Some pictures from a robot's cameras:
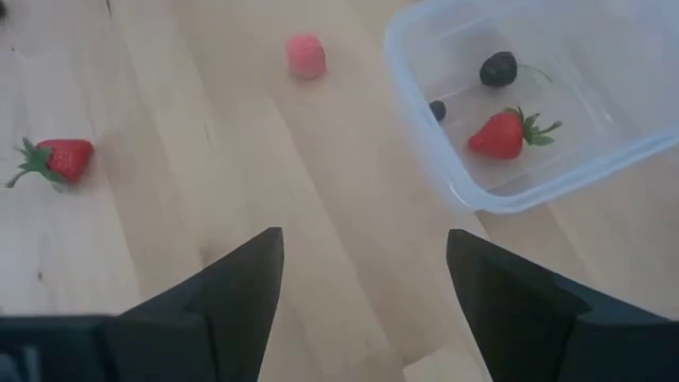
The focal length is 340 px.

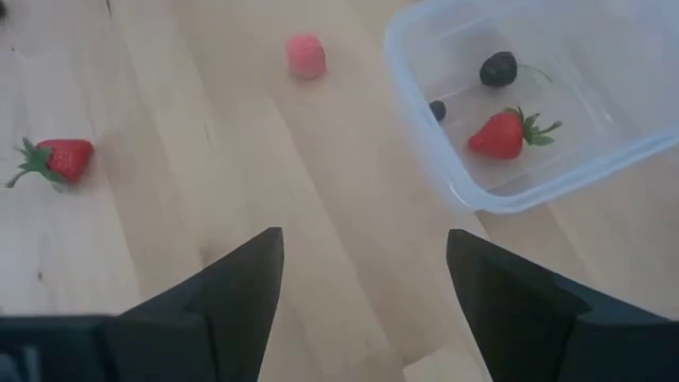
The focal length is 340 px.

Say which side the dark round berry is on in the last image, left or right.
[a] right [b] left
[a]
